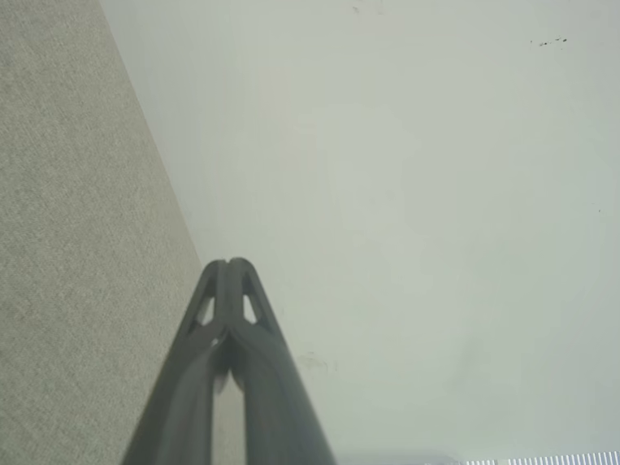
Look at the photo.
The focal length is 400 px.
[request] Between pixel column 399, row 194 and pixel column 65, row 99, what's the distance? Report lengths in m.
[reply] Straight line: 0.441 m.
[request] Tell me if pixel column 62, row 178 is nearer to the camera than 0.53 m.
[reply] yep
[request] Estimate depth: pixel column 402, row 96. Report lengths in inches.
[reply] 20.1 in or so.
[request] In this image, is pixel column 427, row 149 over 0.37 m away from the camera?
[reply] yep
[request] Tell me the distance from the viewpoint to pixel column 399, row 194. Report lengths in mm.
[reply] The depth is 585 mm.
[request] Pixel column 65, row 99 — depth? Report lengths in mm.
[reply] Roughly 264 mm.
